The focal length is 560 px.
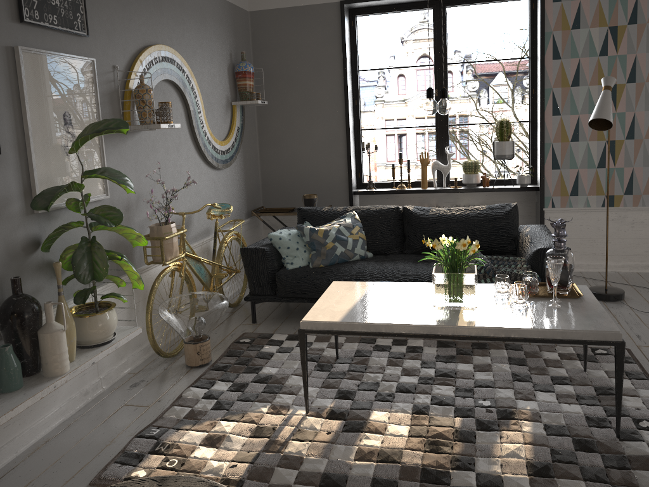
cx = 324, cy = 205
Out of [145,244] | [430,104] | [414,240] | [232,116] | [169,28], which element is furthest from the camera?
[232,116]

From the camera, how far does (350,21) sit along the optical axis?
18.3 feet

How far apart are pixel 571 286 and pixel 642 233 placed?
2.58m

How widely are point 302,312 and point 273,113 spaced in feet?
7.26

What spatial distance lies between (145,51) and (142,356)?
1997 mm

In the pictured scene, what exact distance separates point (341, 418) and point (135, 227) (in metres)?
1.81

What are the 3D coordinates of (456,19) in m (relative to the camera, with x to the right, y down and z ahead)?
(8.02, -11.29, 34.21)

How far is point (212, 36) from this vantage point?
4772mm

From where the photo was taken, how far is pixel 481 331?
2.53m

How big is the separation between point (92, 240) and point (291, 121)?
3119mm

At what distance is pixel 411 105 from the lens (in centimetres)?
3559

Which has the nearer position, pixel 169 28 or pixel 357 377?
pixel 357 377

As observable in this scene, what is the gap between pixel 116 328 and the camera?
3.12 m

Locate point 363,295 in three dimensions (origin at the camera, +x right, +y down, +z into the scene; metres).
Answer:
(0.21, 0.50, 3.09)

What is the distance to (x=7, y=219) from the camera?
2.61 meters

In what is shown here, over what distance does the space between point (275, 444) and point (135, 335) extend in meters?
1.03

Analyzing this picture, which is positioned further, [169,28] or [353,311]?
[169,28]

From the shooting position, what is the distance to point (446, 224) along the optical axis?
4295 mm

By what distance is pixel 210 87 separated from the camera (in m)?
4.73

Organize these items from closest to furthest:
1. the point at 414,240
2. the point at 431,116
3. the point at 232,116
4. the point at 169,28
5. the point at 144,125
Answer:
the point at 144,125 → the point at 169,28 → the point at 414,240 → the point at 232,116 → the point at 431,116

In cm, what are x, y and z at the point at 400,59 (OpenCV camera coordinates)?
(481, -915, 3533)

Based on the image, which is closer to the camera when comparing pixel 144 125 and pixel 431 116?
pixel 144 125

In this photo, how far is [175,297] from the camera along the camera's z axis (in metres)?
3.54
